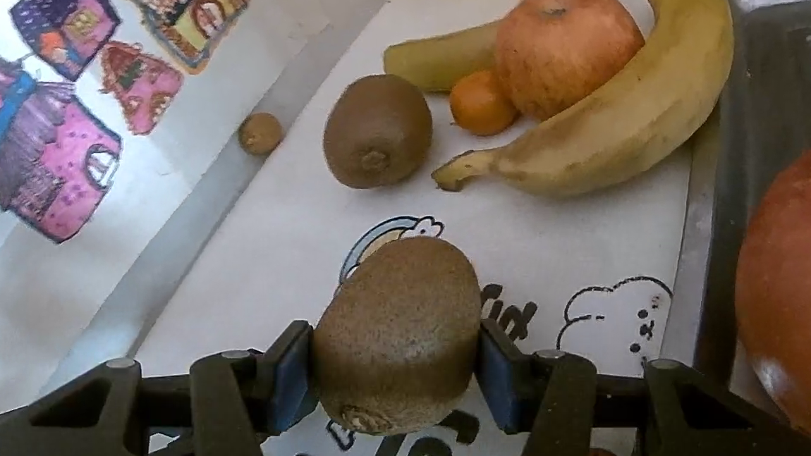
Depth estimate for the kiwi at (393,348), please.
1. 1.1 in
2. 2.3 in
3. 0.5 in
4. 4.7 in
4

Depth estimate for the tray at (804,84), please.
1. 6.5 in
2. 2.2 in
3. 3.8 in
1

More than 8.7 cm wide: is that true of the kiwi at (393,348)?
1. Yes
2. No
2

